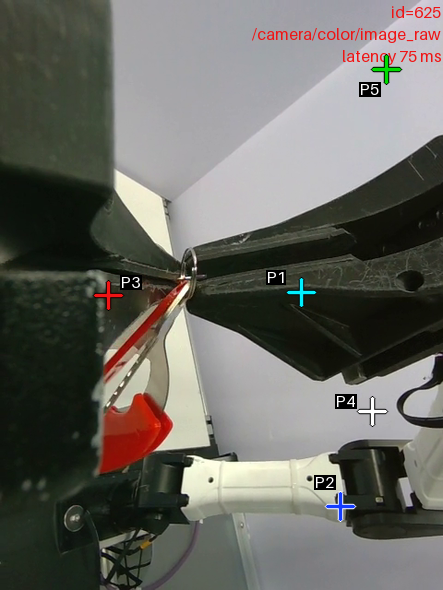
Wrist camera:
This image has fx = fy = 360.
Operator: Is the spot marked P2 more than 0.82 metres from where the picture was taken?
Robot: No.
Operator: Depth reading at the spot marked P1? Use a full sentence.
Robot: The spot marked P1 sits 0.130 metres from the camera.
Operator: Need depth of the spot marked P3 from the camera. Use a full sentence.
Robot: The spot marked P3 is at a depth of 0.076 metres.
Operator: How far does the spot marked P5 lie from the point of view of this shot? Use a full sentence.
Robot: The scene depth at the spot marked P5 is 0.771 metres.
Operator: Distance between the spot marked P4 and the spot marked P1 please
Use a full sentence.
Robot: The segment joining the spot marked P4 and the spot marked P1 has a length of 0.596 metres.
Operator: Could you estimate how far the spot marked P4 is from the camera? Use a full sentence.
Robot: By my estimate, the spot marked P4 is 0.633 metres from the camera.
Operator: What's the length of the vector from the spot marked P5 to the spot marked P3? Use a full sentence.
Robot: From the spot marked P5 to the spot marked P3 it is 0.929 metres.
